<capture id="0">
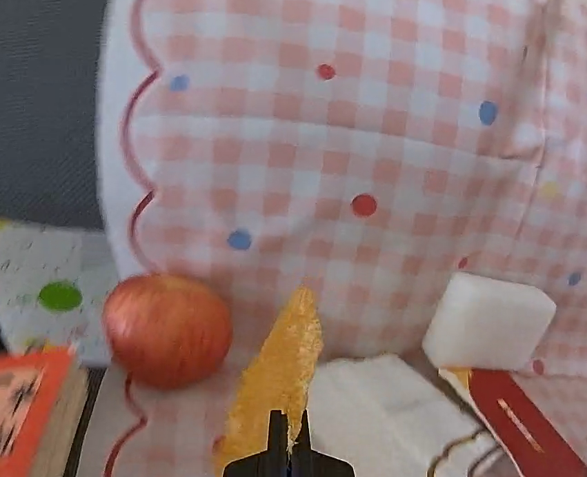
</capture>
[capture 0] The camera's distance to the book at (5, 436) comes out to 15.4 cm.
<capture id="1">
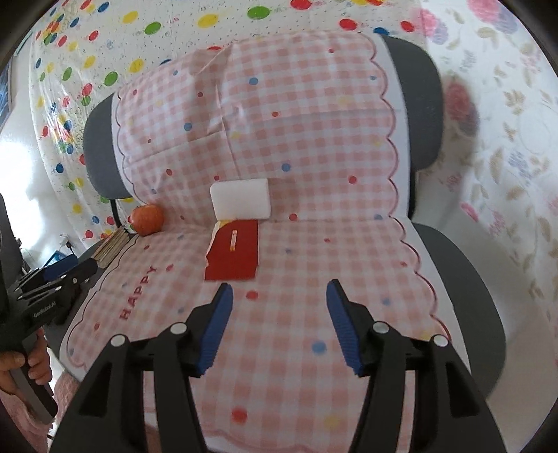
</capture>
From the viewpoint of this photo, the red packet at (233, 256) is 30.8 cm away.
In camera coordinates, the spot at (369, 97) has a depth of 26.9 cm.
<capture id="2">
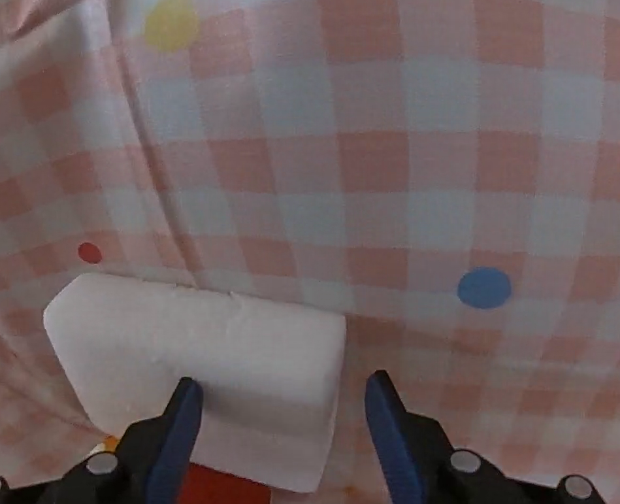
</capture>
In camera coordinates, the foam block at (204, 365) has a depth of 10.6 cm.
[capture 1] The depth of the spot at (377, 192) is 34.9 cm.
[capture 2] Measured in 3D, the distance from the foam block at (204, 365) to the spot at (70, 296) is 5.5 cm.
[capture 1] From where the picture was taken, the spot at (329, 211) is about 38.1 cm away.
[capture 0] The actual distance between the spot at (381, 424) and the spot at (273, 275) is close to 11.8 cm.
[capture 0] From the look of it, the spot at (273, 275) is 27.7 cm from the camera.
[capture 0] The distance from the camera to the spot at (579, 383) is 33.8 cm.
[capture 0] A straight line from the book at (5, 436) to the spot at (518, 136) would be 34.9 cm long.
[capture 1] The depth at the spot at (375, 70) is 24.6 cm.
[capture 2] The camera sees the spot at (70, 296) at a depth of 11.8 cm.
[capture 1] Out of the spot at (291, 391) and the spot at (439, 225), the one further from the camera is the spot at (439, 225).
